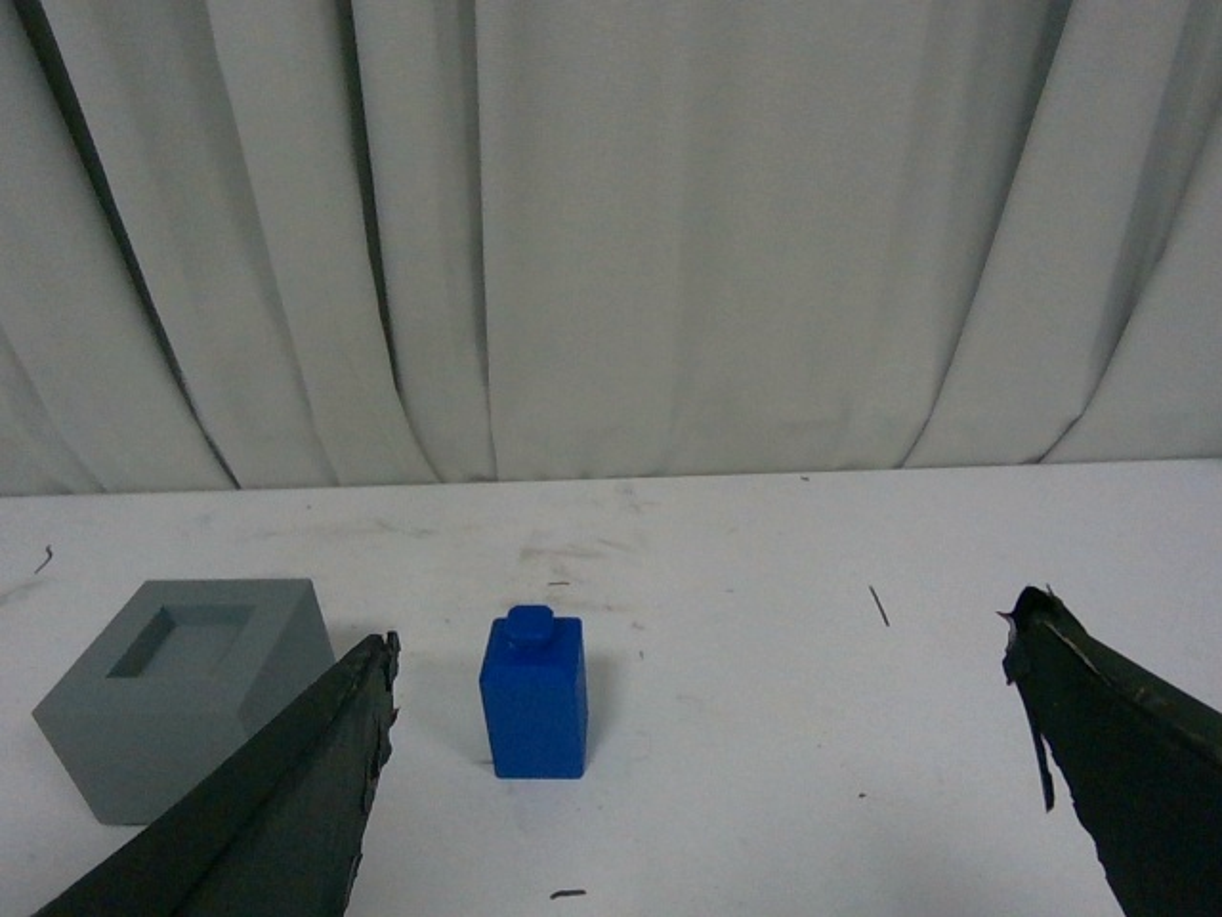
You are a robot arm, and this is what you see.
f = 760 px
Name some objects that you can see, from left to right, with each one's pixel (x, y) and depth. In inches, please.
- gray box: [186, 673], 14.2 in
- blue plastic block: [531, 677], 13.8 in

